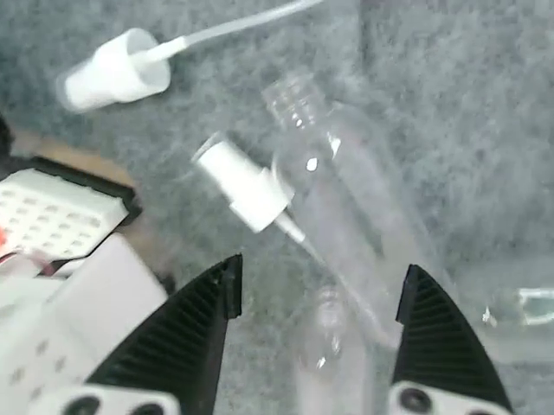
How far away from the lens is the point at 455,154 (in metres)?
0.156

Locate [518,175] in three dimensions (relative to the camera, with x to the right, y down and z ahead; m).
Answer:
(0.093, -0.013, 0.156)

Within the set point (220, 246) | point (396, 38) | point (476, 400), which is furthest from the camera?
point (220, 246)

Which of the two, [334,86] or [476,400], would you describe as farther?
[334,86]

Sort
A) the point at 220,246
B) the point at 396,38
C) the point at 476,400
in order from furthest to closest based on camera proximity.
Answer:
the point at 220,246 > the point at 396,38 > the point at 476,400

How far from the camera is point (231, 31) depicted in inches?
5.81

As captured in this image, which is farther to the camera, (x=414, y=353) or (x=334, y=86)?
(x=334, y=86)

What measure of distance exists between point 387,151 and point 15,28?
0.533 ft

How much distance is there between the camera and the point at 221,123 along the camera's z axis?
6.51 inches

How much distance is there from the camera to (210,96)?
0.161m

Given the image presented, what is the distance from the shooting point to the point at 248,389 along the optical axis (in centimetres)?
25.3

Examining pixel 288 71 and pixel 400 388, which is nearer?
pixel 400 388

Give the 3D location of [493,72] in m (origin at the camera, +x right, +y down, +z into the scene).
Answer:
(0.075, -0.049, 0.140)

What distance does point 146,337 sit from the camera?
0.093 meters

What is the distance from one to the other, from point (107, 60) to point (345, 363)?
189 mm

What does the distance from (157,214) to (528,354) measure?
200 millimetres

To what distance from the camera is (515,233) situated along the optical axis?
0.550ft

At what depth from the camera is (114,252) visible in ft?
0.621

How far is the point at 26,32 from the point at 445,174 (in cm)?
18.3

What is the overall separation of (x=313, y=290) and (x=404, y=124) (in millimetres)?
95

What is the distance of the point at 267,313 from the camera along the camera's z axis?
215mm

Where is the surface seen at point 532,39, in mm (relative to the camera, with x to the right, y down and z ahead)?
(85, -58, 133)

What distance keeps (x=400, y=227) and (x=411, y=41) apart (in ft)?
0.254
